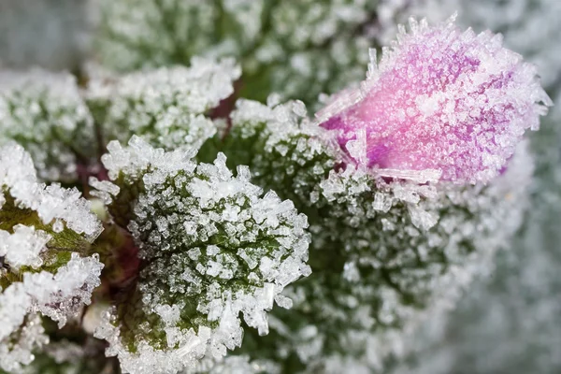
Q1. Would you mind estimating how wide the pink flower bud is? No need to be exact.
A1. 9 millimetres

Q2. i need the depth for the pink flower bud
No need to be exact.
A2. 64 millimetres

